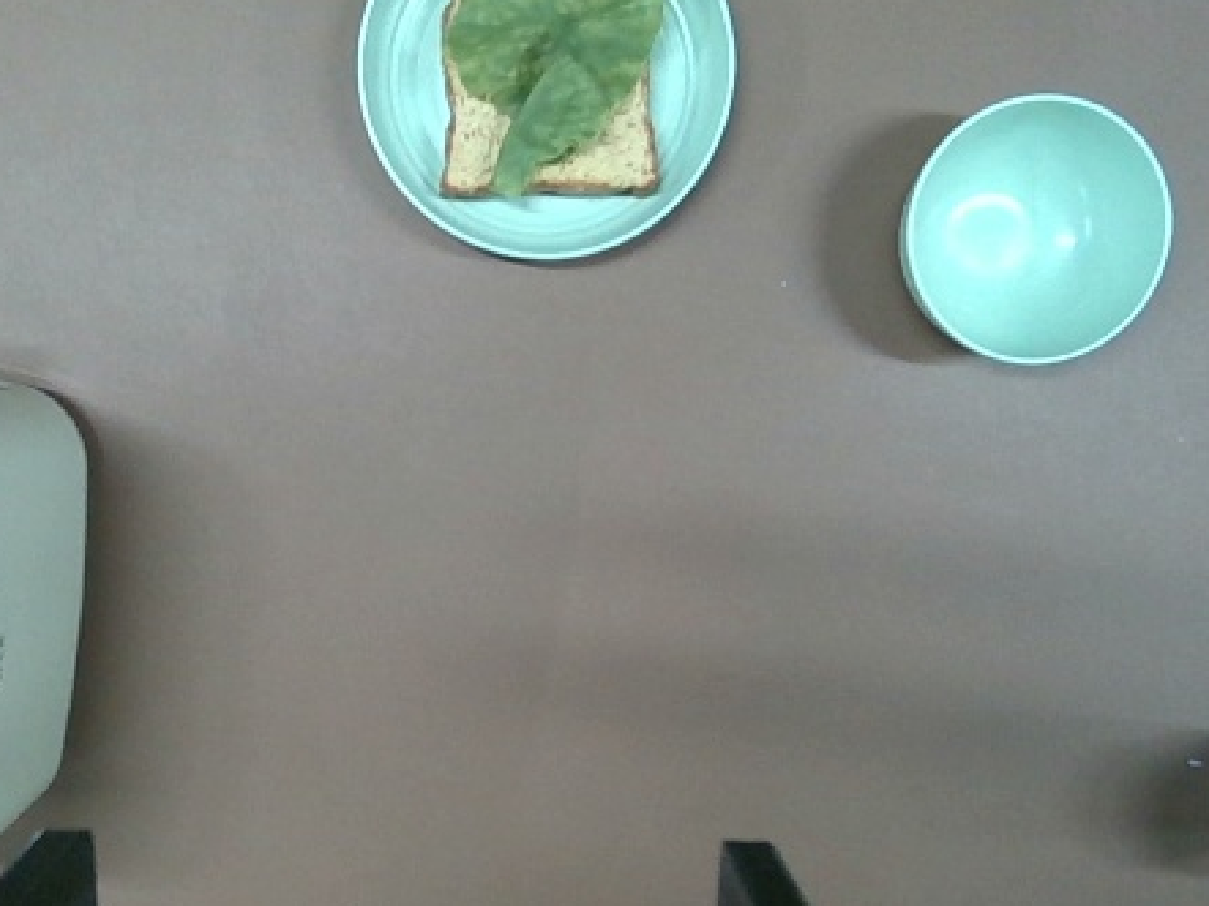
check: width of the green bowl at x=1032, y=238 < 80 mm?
no
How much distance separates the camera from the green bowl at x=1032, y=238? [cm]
57.7 cm
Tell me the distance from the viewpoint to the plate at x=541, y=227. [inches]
22.8 in
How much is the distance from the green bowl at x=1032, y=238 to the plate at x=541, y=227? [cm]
27.0 cm
